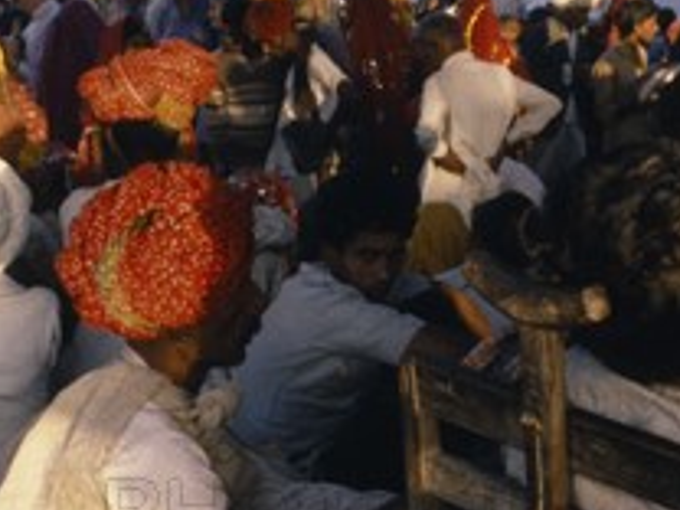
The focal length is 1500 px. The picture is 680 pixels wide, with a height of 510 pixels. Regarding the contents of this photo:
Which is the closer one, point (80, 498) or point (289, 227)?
point (80, 498)

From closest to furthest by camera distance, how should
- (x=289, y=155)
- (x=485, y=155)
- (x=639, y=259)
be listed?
(x=639, y=259), (x=485, y=155), (x=289, y=155)

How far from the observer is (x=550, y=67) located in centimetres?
1077

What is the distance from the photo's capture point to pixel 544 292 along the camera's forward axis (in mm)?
1914

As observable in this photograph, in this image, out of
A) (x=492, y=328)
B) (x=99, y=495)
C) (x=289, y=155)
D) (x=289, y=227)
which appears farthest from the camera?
(x=289, y=155)

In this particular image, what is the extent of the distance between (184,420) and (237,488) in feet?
1.44

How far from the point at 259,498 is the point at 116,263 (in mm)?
784

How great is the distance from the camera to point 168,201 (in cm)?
310

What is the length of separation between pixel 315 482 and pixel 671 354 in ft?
6.69

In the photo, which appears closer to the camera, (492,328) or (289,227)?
(492,328)

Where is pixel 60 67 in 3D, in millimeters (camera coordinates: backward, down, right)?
(-9612, -1173, -1746)

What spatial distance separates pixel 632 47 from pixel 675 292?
24.0 feet

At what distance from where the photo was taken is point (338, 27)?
9.39 metres

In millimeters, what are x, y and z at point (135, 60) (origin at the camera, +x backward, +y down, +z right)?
(-5409, -685, -719)

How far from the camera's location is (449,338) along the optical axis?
3912 mm

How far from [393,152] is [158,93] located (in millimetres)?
2163

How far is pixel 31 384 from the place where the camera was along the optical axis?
415cm

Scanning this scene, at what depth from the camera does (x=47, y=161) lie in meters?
6.98

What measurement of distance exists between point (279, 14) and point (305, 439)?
14.7ft

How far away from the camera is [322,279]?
13.8ft

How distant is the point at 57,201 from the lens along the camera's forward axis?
675cm

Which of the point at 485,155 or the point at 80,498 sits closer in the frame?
the point at 80,498

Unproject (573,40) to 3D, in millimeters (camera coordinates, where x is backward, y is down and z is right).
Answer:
(-11531, -1639, 1794)
